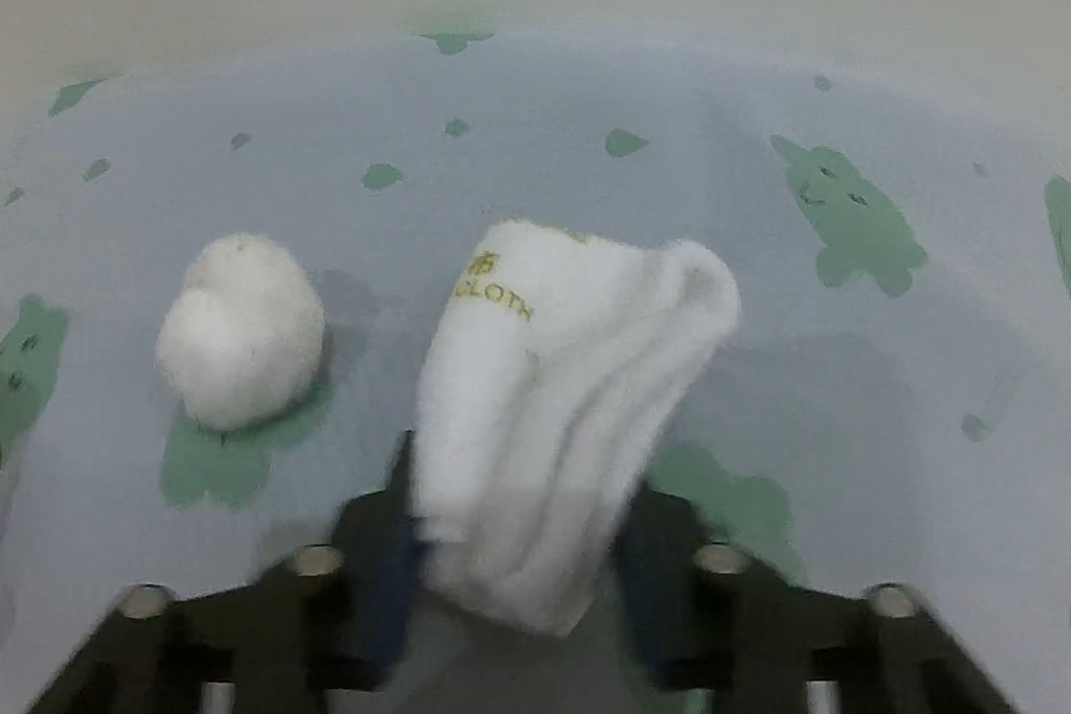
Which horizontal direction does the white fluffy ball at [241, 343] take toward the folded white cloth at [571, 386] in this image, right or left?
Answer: right
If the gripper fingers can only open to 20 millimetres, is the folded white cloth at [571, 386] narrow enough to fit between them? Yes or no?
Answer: no
